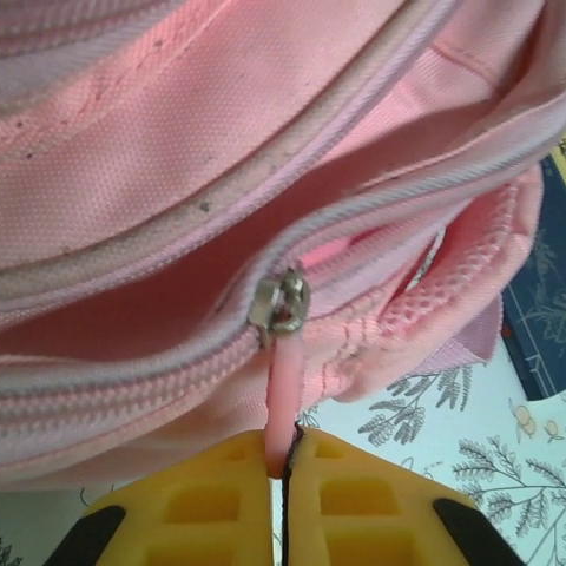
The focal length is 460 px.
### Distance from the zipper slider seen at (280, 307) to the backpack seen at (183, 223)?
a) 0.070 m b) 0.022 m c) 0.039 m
b

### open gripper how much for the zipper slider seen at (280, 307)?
0.013 m

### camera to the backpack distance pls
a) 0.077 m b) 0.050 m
a

